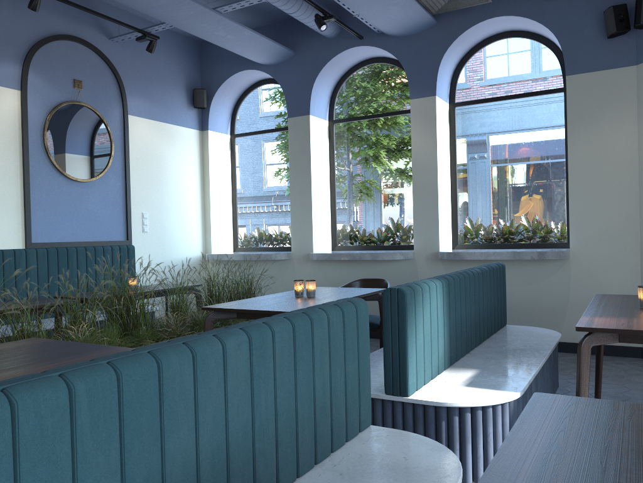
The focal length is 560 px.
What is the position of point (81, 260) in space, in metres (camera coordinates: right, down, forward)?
(-2.53, 0.20, 5.87)

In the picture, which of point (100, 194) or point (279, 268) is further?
point (279, 268)

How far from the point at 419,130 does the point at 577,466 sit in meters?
5.38

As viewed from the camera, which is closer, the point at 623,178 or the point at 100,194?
the point at 623,178

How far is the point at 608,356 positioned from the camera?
5.20 meters

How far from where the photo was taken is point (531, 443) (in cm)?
116

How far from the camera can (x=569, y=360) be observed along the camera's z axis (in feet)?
16.7

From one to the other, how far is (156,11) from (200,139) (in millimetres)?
2456

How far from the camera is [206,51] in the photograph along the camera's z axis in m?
7.59

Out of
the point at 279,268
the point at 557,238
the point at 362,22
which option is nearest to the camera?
the point at 557,238

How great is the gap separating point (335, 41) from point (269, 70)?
3.20ft

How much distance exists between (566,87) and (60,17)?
5322 mm

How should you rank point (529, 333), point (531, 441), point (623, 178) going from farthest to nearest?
point (623, 178) → point (529, 333) → point (531, 441)

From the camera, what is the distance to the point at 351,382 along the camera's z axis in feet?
6.65

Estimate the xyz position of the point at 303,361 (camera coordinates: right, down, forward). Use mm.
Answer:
(-56, 374, 1741)

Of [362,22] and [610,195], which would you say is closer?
[610,195]

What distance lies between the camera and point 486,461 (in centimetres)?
249

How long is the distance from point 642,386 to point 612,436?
3.58 metres

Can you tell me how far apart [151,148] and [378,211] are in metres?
2.91

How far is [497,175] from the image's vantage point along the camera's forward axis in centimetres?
621

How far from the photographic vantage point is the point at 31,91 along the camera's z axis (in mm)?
5498

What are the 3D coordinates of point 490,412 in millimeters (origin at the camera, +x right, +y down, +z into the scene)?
(756, 762, 2489)

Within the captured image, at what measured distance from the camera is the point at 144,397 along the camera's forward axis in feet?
3.87
